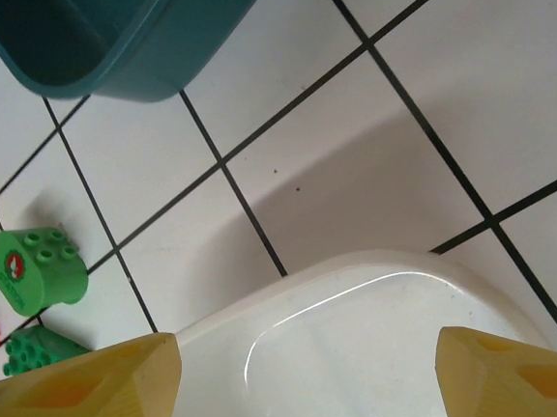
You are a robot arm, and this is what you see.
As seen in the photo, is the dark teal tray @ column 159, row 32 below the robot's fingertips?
No.
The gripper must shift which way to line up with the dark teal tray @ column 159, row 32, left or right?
Going by the photo, left.
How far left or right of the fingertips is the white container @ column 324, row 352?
Probably 0.011m right.
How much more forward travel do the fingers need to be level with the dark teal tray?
About 0.117m.
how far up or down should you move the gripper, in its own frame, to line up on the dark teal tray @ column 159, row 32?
It's 0.068m up in the gripper's frame.
